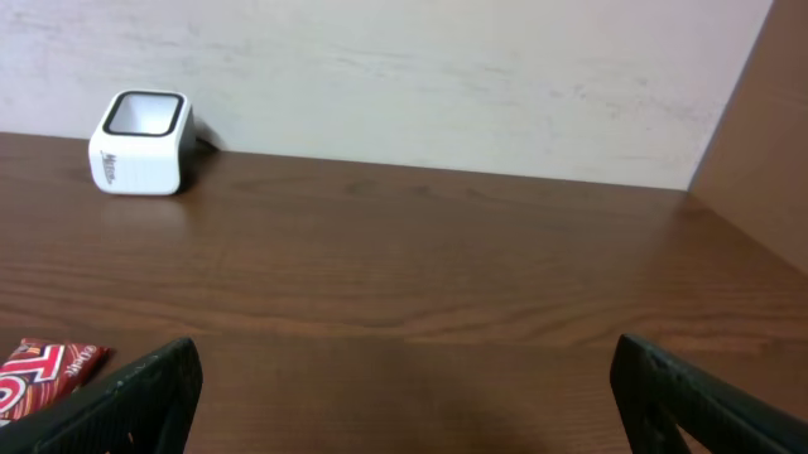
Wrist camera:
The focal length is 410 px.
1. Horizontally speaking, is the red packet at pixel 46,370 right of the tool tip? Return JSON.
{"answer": false}
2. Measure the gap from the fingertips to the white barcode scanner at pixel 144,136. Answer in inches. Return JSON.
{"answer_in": 17.5}
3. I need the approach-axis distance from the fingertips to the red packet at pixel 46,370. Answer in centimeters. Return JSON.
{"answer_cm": 11.0}
